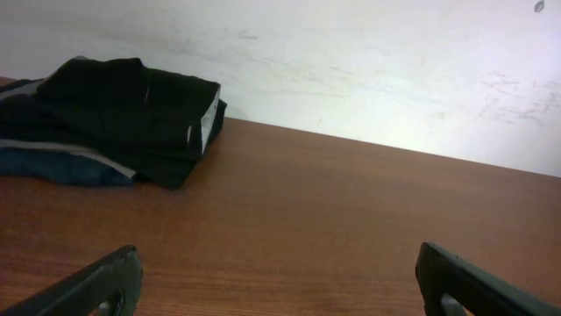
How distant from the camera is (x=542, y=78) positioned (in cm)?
60.5

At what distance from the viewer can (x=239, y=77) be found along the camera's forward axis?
58.4 centimetres

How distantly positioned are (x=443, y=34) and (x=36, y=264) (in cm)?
70.1

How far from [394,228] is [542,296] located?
0.187m

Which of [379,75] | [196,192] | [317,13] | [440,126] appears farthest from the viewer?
[440,126]

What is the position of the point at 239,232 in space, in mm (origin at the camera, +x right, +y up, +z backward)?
(-50, -87, -338)

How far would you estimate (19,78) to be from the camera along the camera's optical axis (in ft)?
1.869

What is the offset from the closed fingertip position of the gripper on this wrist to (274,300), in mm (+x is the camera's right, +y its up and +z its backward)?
(-6, -102, -176)

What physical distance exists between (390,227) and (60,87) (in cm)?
52.1

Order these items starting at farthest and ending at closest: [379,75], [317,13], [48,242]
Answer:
1. [379,75]
2. [317,13]
3. [48,242]

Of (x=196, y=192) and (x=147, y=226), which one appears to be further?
(x=196, y=192)

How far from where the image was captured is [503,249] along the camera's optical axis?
1.376ft

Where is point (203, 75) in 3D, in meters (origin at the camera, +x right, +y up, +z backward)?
(-0.159, 0.169, -0.579)

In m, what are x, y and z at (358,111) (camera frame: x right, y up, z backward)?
(0.170, 0.105, -0.630)

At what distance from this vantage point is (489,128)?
26.09 inches

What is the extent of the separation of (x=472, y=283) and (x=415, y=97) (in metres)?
0.623

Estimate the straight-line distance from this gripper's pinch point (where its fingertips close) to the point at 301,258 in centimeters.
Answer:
24.3

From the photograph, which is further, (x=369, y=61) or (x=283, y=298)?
(x=369, y=61)

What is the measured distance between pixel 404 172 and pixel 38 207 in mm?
578

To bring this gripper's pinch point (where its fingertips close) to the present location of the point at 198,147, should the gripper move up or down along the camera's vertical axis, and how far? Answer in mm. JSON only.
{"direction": "up", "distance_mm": 49}

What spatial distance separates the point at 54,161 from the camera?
0.328 m

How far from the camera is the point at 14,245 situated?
26.2 centimetres

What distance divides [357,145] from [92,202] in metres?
0.508

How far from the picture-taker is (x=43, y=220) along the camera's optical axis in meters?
0.291

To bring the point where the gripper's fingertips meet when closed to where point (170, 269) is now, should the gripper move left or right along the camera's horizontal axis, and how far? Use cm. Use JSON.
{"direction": "left", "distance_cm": 10.7}

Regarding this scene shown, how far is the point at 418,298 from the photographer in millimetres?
310

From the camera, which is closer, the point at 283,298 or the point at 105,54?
the point at 283,298
